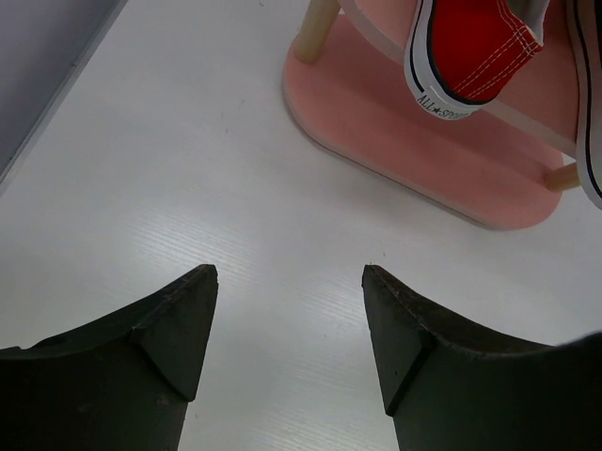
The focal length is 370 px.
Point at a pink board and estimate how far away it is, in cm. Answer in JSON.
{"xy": [477, 164], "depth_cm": 45.7}
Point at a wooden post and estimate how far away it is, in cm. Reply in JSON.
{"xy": [324, 21], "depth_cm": 35.6}
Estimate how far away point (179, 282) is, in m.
0.118
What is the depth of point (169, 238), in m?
0.381
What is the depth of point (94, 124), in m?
0.384
